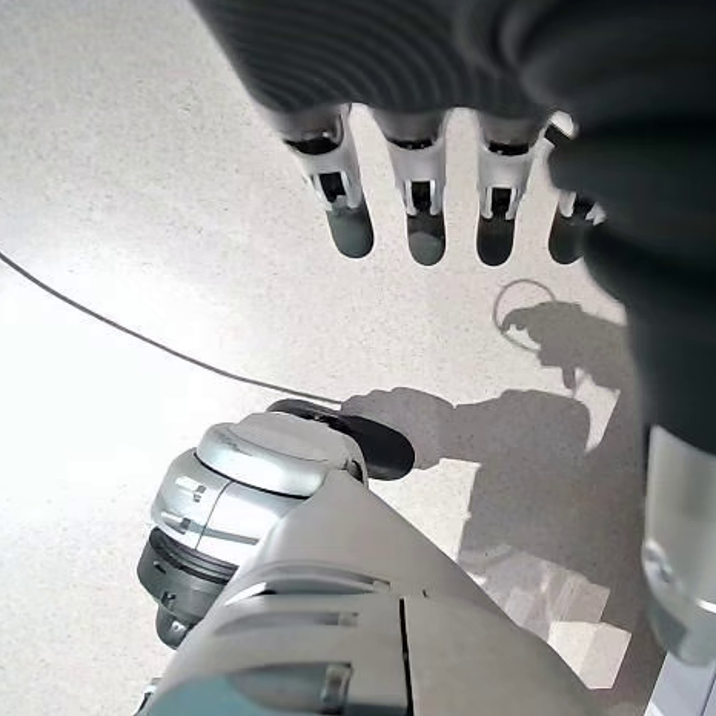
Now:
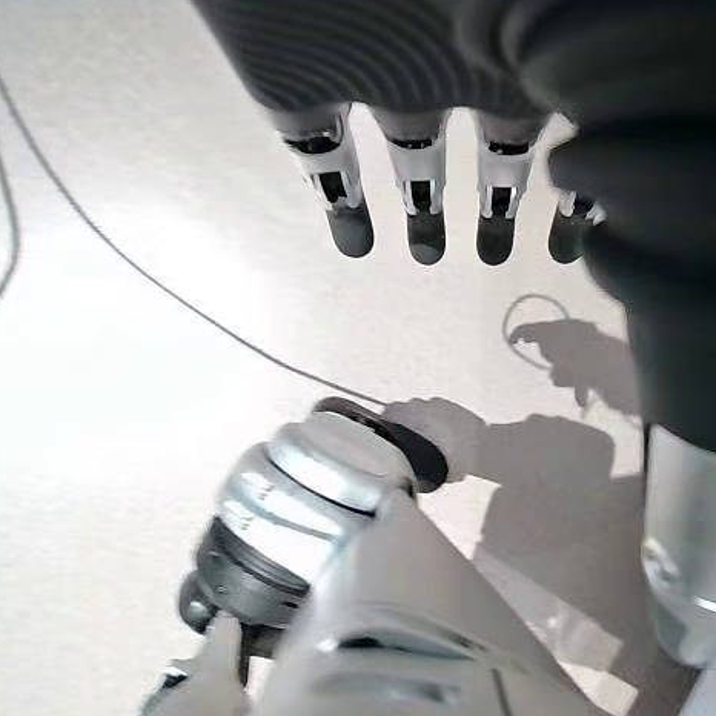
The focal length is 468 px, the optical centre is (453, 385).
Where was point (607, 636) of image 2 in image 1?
[596, 588]
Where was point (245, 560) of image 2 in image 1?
[188, 563]
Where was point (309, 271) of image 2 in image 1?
[240, 275]
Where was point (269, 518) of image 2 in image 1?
[207, 518]
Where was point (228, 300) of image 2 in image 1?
[159, 317]
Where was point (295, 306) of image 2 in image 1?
[231, 313]
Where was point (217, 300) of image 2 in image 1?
[148, 318]
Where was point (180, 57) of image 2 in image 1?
[69, 75]
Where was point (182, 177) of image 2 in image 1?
[90, 198]
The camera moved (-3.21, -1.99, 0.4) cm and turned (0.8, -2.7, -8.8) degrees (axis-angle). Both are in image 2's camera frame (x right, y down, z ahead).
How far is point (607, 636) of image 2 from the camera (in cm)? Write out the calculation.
Match in image 1: (596, 588)
Lens distortion: small
Corrected for the turn = (596, 588) rotated by (-0.8, 2.7, 8.8) degrees = (587, 620)
Shift in x = 587 − 607 = -20 px
Pixels from centre = 587 − 453 = 134 px
Depth = (focal length × move right − pixels from centre × move ahead) ÷ shift = (468 × (-3.21) − 134 × 0.4) ÷ (-20) = (-1502.28 − 53.6) ÷ (-20) = -1555.88 ÷ (-20) = 77.8 cm
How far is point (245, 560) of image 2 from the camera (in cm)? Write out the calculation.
Match in image 1: (188, 563)
Lens distortion: small
Corrected for the turn = (188, 563) rotated by (-0.8, 2.7, 8.8) degrees = (191, 526)
Shift in x = 191 − 245 = -54 px
Pixels from centre = 191 − 453 = -262 px
Depth = (focal length × move right − pixels from centre × move ahead) ÷ shift = (468 × (-3.21) − (-262) × 0.4) ÷ (-54) = (-1502.28 − (-104.8)) ÷ (-54) = -1397.48 ÷ (-54) = 25.9 cm
